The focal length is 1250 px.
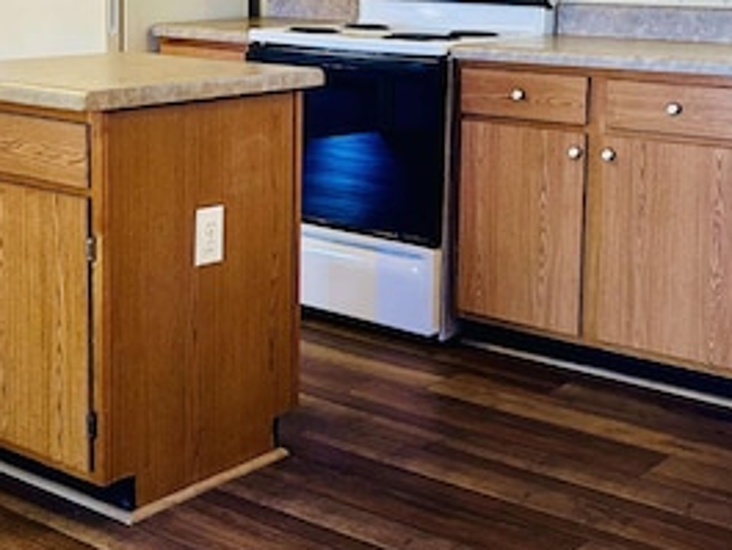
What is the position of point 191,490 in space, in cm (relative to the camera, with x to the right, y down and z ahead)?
(-38, 46, 276)

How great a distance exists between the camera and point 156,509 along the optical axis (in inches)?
105

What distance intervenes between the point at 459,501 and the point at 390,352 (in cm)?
100

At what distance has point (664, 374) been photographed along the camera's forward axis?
136 inches

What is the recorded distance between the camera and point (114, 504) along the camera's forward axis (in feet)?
8.76

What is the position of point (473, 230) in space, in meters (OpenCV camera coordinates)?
(0.31, -0.13, 3.65)

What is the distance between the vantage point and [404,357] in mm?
3682

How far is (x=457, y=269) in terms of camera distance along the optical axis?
12.2 ft

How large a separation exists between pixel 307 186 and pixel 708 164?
128cm

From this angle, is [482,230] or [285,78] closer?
[285,78]

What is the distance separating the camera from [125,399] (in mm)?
2565

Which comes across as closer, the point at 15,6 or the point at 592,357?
the point at 592,357

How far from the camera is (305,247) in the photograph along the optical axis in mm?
3970

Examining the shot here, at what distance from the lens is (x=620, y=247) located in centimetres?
339

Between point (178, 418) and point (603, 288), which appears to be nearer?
point (178, 418)

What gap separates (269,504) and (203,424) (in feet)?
0.72

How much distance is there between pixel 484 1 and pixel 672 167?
42.6 inches

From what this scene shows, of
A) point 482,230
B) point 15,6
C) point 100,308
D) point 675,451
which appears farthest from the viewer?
point 15,6

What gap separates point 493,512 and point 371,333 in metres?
1.26

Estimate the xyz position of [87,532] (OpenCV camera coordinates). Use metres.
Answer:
(-0.56, 0.51, 2.60)

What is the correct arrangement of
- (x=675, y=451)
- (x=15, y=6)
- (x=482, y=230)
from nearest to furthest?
(x=675, y=451) < (x=482, y=230) < (x=15, y=6)

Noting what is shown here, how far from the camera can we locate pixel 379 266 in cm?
380

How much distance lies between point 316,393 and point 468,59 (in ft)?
3.37
